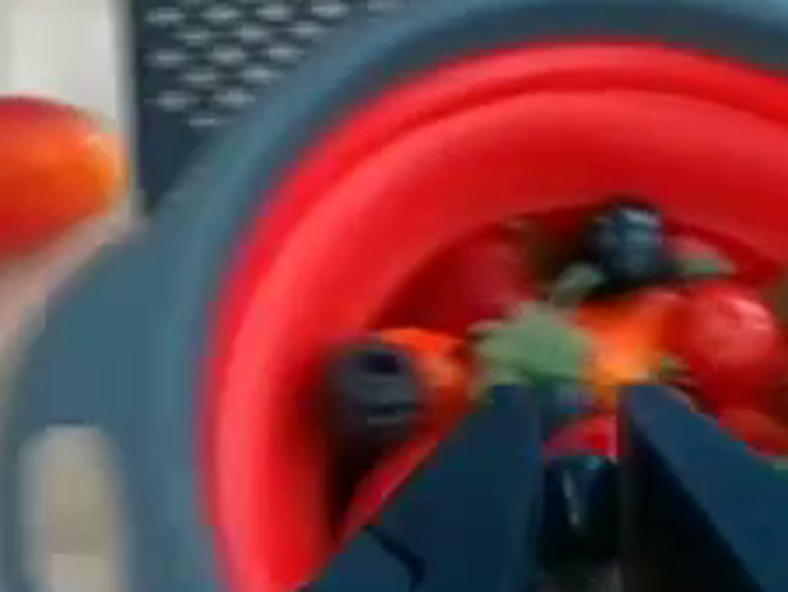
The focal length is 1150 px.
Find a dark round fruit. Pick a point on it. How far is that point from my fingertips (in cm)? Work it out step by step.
Where the fingertips would meet: at (597, 449), depth ≈ 10.9 cm
Dark round fruit: at (621, 243), depth ≈ 25.0 cm
Forward = object depth - fingertip depth = 25.0 - 10.9 = 14.1 cm
Right of the fingertips ≈ 1.9 cm
Down from the fingertips ≈ -2.1 cm
Total distance = √(forward² + right² + down²) = √(14.1² + 1.9² + (-2.1)²) = 14.4 cm
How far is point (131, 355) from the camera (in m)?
0.19
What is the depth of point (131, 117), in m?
0.32
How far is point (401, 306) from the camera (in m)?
0.26
